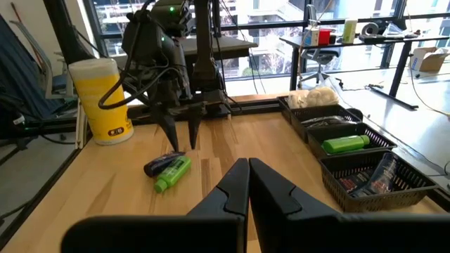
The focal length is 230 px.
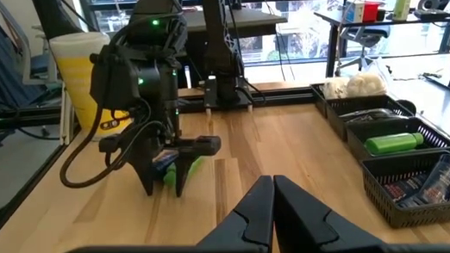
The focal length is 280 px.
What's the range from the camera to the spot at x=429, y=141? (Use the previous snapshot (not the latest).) Approximately 6.6 feet.
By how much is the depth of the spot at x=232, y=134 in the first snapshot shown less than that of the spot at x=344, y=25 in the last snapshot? 4.9 feet.
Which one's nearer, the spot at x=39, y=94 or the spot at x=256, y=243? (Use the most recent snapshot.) The spot at x=256, y=243.
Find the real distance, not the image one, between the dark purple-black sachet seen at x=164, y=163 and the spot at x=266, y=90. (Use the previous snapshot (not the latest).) Approximately 9.8 feet.
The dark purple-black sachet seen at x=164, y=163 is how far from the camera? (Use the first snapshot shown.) Approximately 1.7 feet.
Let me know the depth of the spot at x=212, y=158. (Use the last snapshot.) Approximately 1.8 feet.
